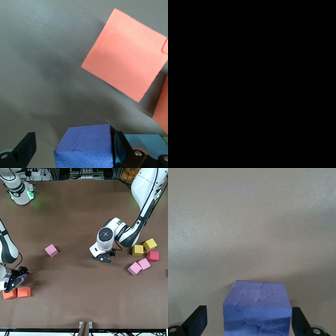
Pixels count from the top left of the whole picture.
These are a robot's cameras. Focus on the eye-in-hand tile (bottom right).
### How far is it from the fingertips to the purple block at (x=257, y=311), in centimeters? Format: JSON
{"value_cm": 4.1}

